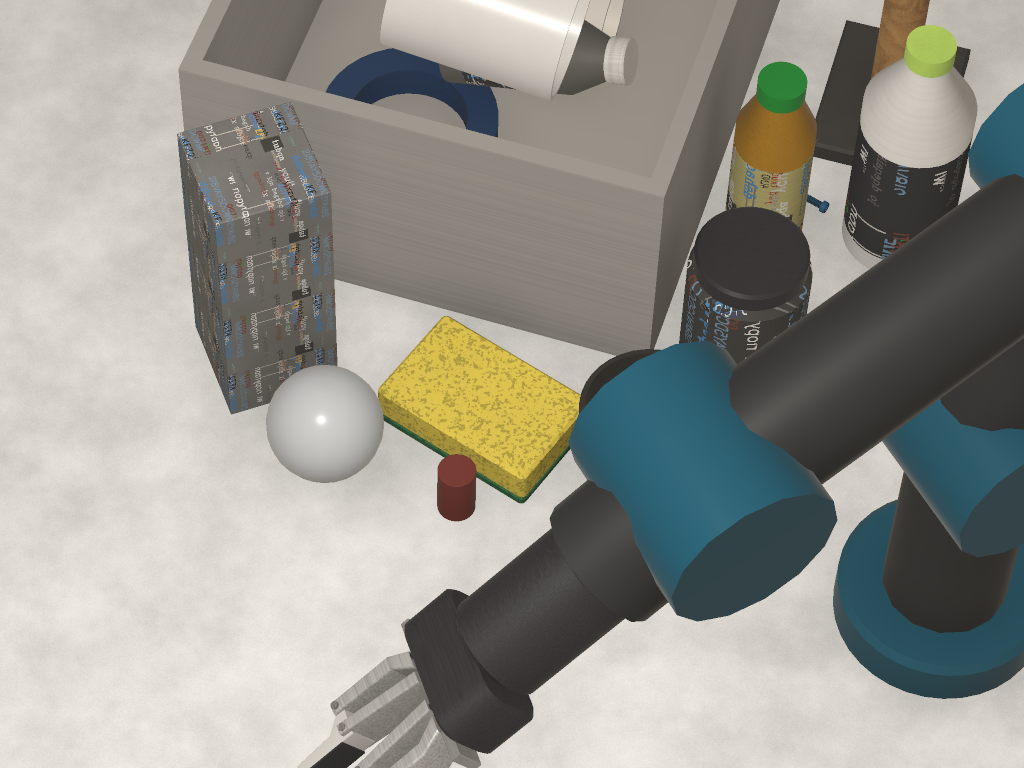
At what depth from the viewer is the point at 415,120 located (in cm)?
199.7

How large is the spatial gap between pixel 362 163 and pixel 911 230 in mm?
348

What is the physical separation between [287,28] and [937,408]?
1.914 feet

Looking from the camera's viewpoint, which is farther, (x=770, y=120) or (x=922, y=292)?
(x=770, y=120)

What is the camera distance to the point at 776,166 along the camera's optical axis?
208.2cm

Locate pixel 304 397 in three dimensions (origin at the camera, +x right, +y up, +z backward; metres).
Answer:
(-0.122, -0.008, -2.007)

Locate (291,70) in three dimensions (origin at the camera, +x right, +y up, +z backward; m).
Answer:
(-0.145, 0.206, -2.232)

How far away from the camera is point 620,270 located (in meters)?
2.040

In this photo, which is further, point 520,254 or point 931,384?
point 520,254

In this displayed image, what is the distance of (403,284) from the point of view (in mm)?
2122

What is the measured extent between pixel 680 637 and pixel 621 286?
0.712ft

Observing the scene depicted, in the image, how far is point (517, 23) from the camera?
2.038m

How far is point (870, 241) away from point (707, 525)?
541mm

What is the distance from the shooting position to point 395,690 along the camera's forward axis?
1.759m

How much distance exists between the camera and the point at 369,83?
2.199 meters

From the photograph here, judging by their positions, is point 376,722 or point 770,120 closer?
point 376,722

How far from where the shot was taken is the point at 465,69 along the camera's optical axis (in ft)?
6.810
